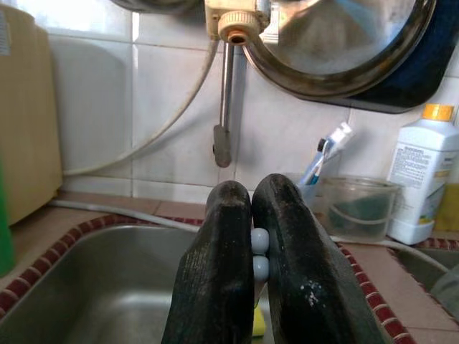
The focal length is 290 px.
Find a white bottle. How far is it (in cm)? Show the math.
Pixel: (427, 145)
Endpoints: (404, 242), (438, 105)
Span in pixels = √((438 - 404)² + (242 - 105)²) = 141 px
True span ≈ 22.7 cm
Depth = focal length × true span / span in pixels = 290 × 22.7 / 141 = 46.7 cm
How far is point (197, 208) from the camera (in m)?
0.532
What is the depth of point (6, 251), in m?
0.315
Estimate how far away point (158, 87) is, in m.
0.491
